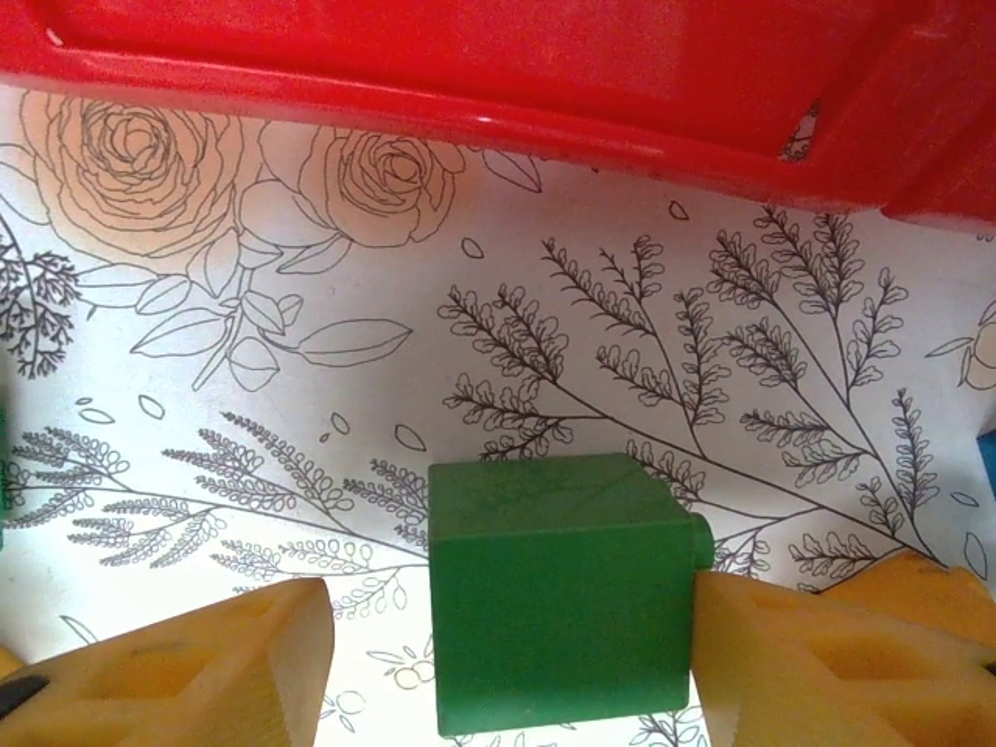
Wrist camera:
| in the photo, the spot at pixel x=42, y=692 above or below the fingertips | below |
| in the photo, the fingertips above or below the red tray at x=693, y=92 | below |
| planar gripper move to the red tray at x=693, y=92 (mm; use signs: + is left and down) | (-21, -72) |
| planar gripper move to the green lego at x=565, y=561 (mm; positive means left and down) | (-8, -9) |
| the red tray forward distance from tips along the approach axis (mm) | 8 |
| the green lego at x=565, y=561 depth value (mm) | 88 |
